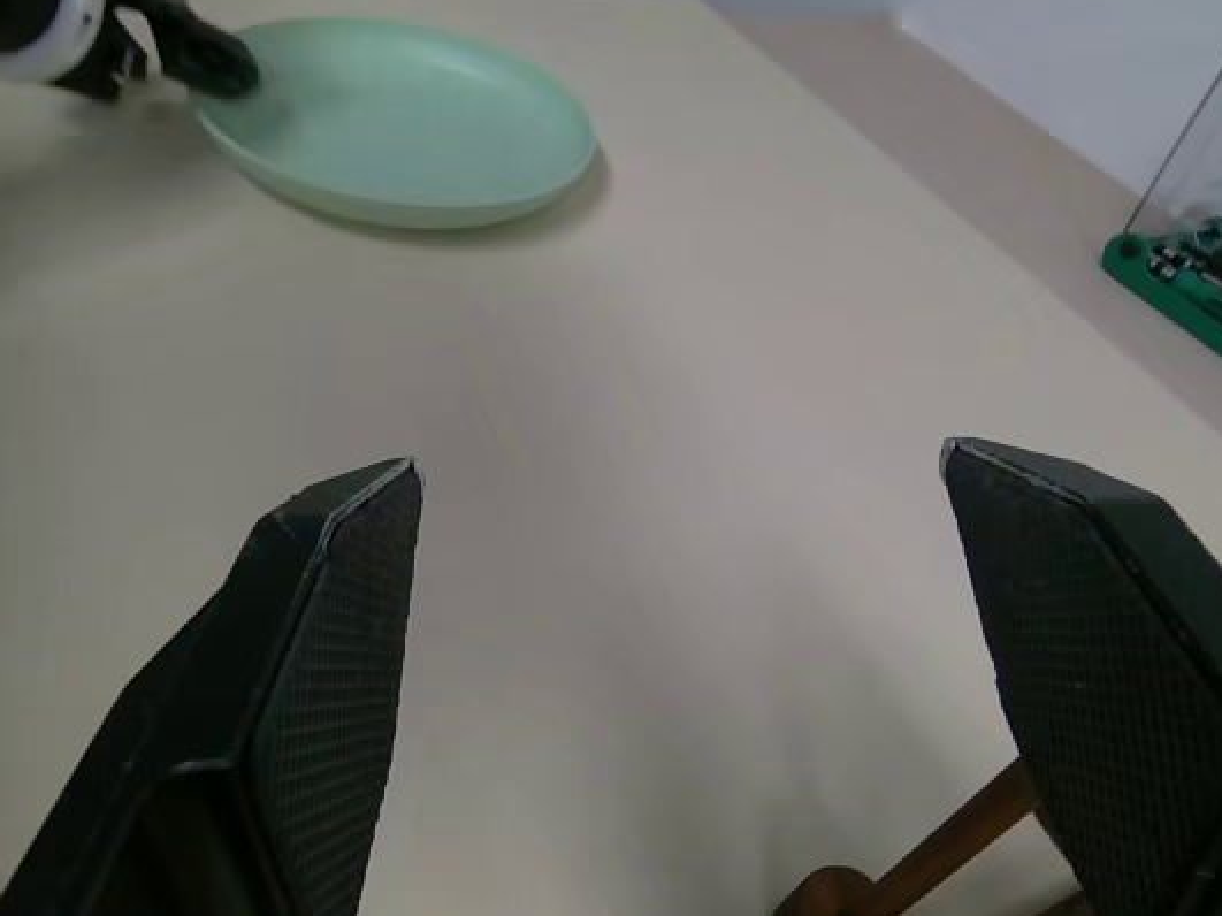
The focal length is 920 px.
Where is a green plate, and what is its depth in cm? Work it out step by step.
Location: (394, 125)
Edge pixels: (241, 99), (593, 157)
Size in pixels = sqrt((593 - 241)**2 + (157 - 99)**2) = 357 px
Real size ~ 17.3 cm
Distance from the camera = focal length * real size / size in pixels = 920 * 17.3 / 357 = 44.6 cm
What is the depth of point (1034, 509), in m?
0.082
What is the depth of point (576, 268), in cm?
41.5
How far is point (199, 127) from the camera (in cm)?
42.1
